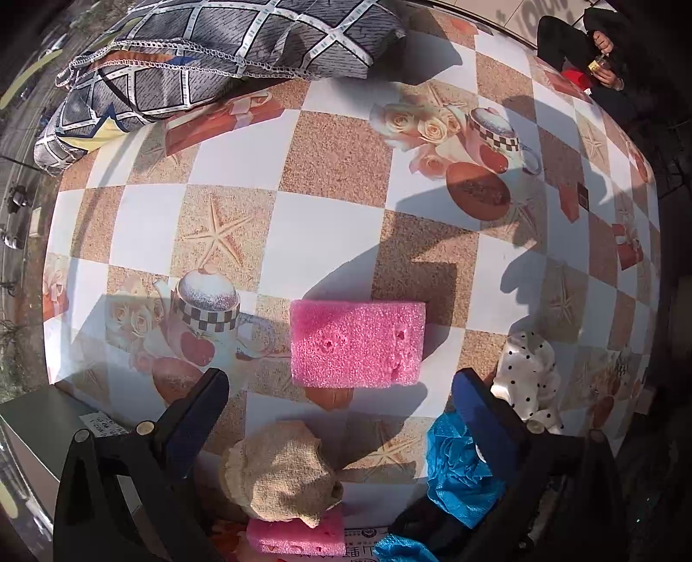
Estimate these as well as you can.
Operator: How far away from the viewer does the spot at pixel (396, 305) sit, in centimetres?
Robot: 13.3 centimetres
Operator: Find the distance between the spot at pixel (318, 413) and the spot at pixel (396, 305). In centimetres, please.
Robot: 8.6 centimetres
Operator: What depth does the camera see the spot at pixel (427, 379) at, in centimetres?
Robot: 15.9 centimetres
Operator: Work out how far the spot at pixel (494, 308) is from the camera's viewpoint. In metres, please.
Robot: 0.158 metres
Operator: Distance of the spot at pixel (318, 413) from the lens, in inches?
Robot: 6.2 inches
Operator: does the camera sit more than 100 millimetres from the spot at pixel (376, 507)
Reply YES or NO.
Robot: YES
